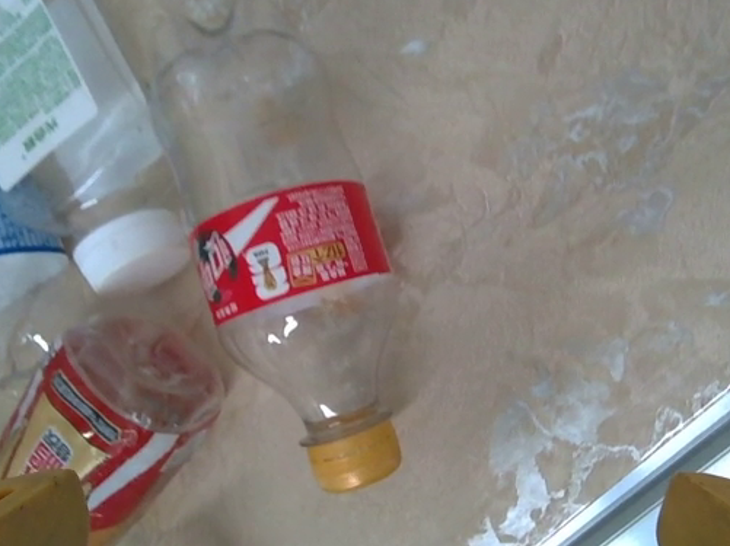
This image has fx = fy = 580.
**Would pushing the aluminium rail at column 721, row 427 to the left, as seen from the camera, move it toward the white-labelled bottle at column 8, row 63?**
yes

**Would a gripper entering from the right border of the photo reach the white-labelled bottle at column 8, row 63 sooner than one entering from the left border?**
no

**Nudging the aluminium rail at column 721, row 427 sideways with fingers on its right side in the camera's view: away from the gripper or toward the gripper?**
toward the gripper

